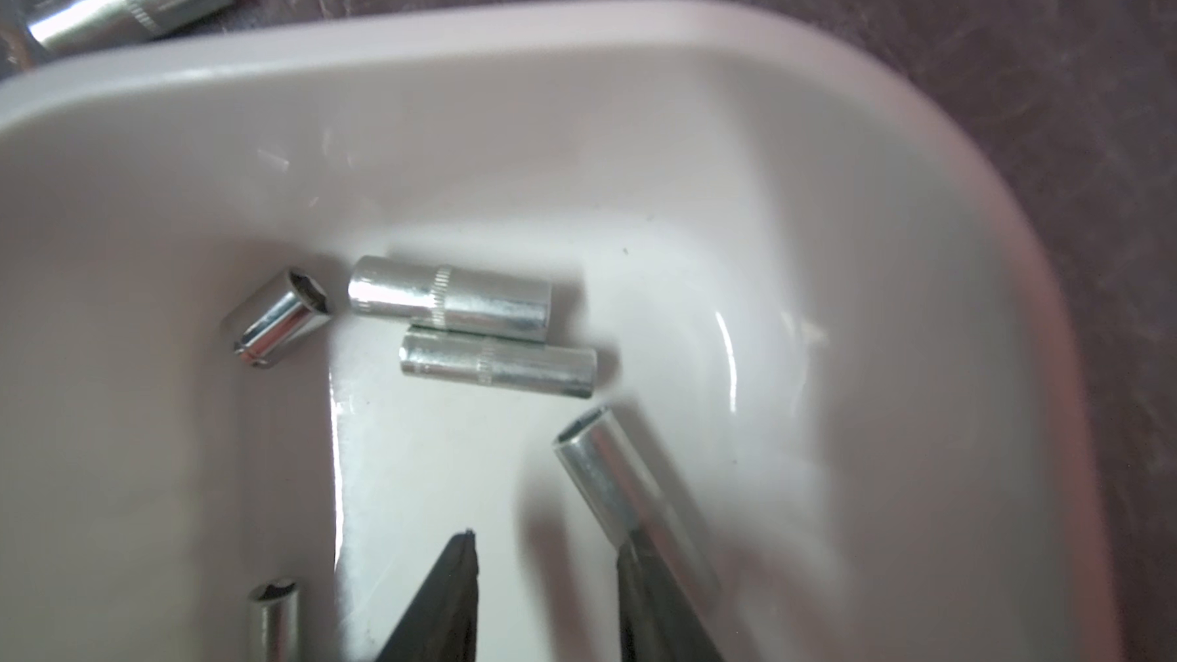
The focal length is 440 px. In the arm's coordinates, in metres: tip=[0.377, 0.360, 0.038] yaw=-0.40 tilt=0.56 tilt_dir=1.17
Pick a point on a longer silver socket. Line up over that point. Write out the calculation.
Longer silver socket: pixel (442, 296)
Spot straight below the gripper: (544, 526)
Offset right in the image ≈ -0.025 m
Offset up in the image ≈ 0.054 m
Image right, in the arm's axes = (cos(yaw), sin(yaw)) = (cos(-0.40), sin(-0.40)) = (0.921, -0.389)
Image up, in the arm's axes = (-sin(yaw), cos(yaw)) = (0.389, 0.921)
Move = offset right × image right + offset up × image up = -0.025 × (0.921, -0.389) + 0.054 × (0.389, 0.921) = (-0.002, 0.059) m
Target = tip + move = (0.377, 0.360) + (-0.002, 0.059) = (0.375, 0.419) m
Distance to move = √((-0.002)² + 0.059²) = 0.059 m
Lined up already (within 0.02 m)? 0.059 ≥ 0.02, so no
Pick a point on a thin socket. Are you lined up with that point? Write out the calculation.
Thin socket: pixel (438, 354)
Spot straight below the gripper: (544, 526)
Offset right in the image ≈ -0.027 m
Offset up in the image ≈ 0.042 m
Image right, in the arm's axes = (cos(yaw), sin(yaw)) = (cos(-0.40), sin(-0.40)) = (0.921, -0.389)
Image up, in the arm's axes = (-sin(yaw), cos(yaw)) = (0.389, 0.921)
Move = offset right × image right + offset up × image up = -0.027 × (0.921, -0.389) + 0.042 × (0.389, 0.921) = (-0.009, 0.049) m
Target = tip + move = (0.377, 0.360) + (-0.009, 0.049) = (0.368, 0.409) m
Distance to move = √((-0.009)² + 0.049²) = 0.050 m
Lined up (within 0.02 m)? 0.050 ≥ 0.02, so no
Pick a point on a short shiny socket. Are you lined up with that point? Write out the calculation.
Short shiny socket: pixel (284, 310)
Spot straight below the gripper: (544, 526)
Offset right in the image ≈ -0.064 m
Offset up in the image ≈ 0.051 m
Image right, in the arm's axes = (cos(yaw), sin(yaw)) = (cos(-0.40), sin(-0.40)) = (0.921, -0.389)
Image up, in the arm's axes = (-sin(yaw), cos(yaw)) = (0.389, 0.921)
Move = offset right × image right + offset up × image up = -0.064 × (0.921, -0.389) + 0.051 × (0.389, 0.921) = (-0.039, 0.072) m
Target = tip + move = (0.377, 0.360) + (-0.039, 0.072) = (0.338, 0.432) m
Distance to move = √((-0.039)² + 0.072²) = 0.082 m
Lined up (within 0.02 m)? 0.082 ≥ 0.02, so no
